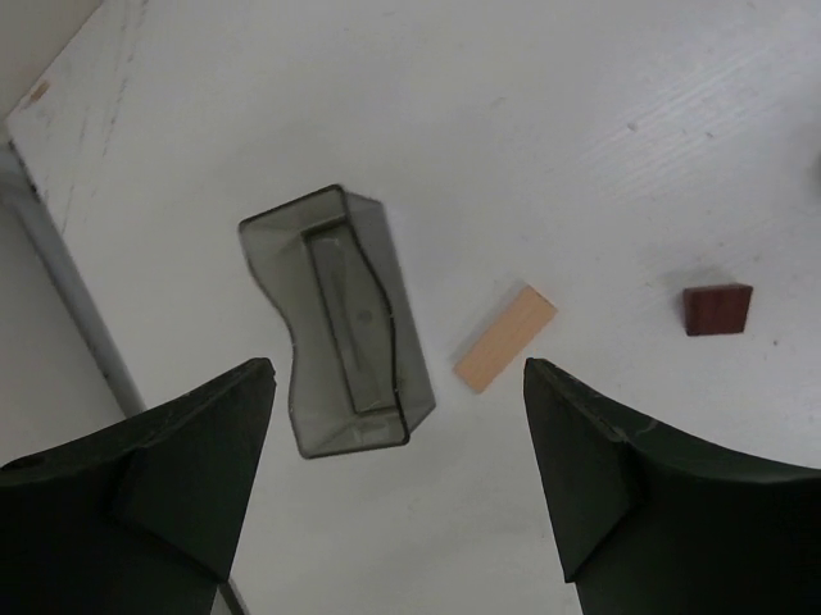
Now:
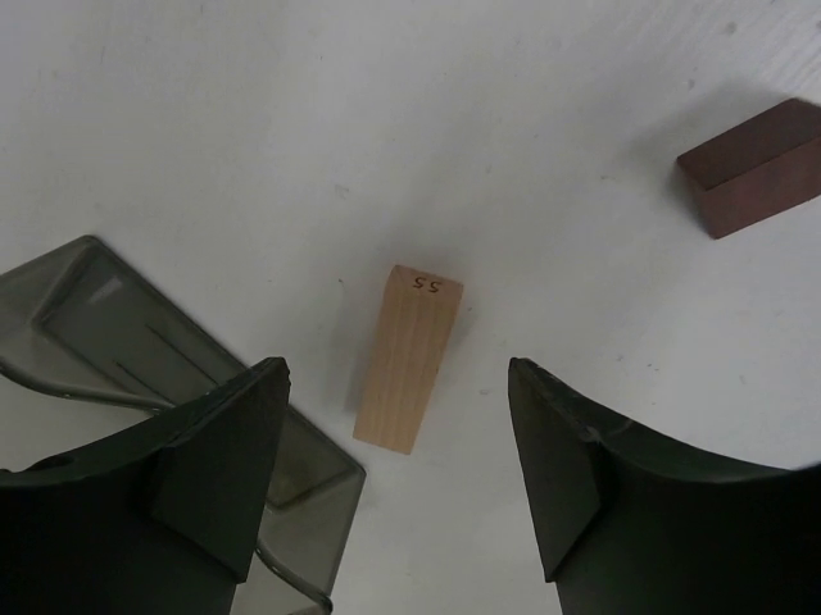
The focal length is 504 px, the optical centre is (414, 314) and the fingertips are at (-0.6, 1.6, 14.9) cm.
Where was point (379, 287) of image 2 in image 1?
[514, 292]
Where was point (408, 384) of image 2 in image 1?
[505, 348]
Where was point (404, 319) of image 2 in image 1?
[521, 311]
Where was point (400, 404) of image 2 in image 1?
[494, 358]
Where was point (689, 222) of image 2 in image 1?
[679, 324]
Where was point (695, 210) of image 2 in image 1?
[684, 318]
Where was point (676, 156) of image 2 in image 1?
[683, 288]
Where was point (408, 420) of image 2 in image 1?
[492, 371]
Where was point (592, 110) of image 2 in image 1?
[654, 252]
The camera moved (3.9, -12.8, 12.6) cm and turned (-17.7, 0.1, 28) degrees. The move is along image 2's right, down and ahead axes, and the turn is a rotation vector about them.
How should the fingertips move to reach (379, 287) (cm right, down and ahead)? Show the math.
In image 1: (514, 292)
Lens distortion: small
With the camera's turn undone = (514, 292) rotated by (17.7, -0.1, -28) degrees = (458, 86)
Disparity in y = 86 - 287 = -201 px
Pixels from centre = 86 - 314 = -228 px
Depth = (focal length * move down - pixels from centre * move ahead) / disparity = (504 * (-12.8) - (-228) * 12.6) / (-201) = (-6451.2 - (-2872.8)) / (-201) = -3578.4 / (-201) = 17.8 cm
Right of the camera = (x - centre x) * depth / focal length = (379 - 414) * 17.8 / 504 = -1.2 cm
Down from the camera = (y - centre y) * depth / focal length = (287 - 314) * 17.8 / 504 = -1.0 cm
Offset = (right, down, depth) - fingertips = (-1.2, -1.0, 17.8) - (-0.6, 1.6, 14.9) = (-0.6, -2.6, 2.9) cm
If I closed now, would that point be between the fingertips? no
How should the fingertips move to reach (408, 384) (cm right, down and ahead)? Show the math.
In image 1: (505, 348)
Lens distortion: small
With the camera's turn undone = (505, 348) rotated by (17.7, -0.1, -28) degrees = (475, 147)
Disparity in y = 147 - 384 = -237 px
Pixels from centre = 147 - 314 = -167 px
Depth = (focal length * move down - pixels from centre * move ahead) / disparity = (504 * (-12.8) - (-167) * 12.6) / (-237) = (-6451.2 - (-2104.2)) / (-237) = -4347 / (-237) = 18.3 cm
Right of the camera = (x - centre x) * depth / focal length = (408 - 414) * 18.3 / 504 = -0.2 cm
Down from the camera = (y - centre y) * depth / focal length = (384 - 314) * 18.3 / 504 = 2.5 cm
Offset = (right, down, depth) - fingertips = (-0.2, 2.5, 18.3) - (-0.6, 1.6, 14.9) = (0.4, 0.9, 3.4) cm
If I closed now, would that point be between the fingertips? no
